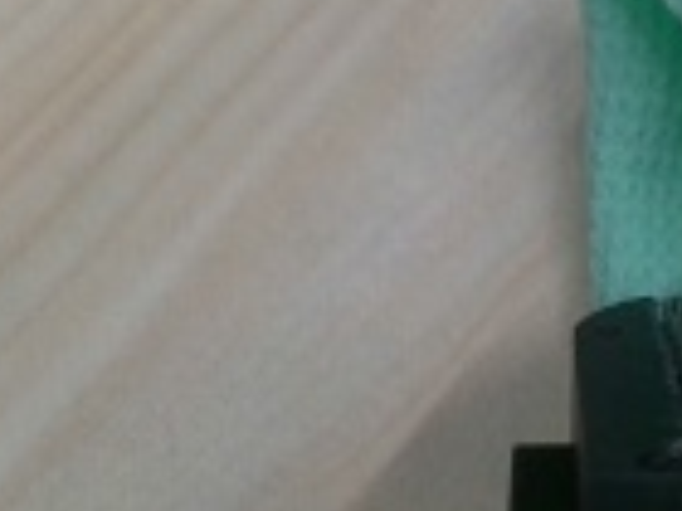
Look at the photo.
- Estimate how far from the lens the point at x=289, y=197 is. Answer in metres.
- Somewhere near 0.128 m.
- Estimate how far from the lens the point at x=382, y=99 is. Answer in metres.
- Somewhere near 0.131 m.
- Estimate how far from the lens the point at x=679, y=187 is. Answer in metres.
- Somewhere near 0.097 m.
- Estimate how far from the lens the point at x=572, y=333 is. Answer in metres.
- Somewhere near 0.106 m.
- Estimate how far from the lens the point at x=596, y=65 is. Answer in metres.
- Somewhere near 0.101 m.
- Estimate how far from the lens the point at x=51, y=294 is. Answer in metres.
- Somewhere near 0.128 m.
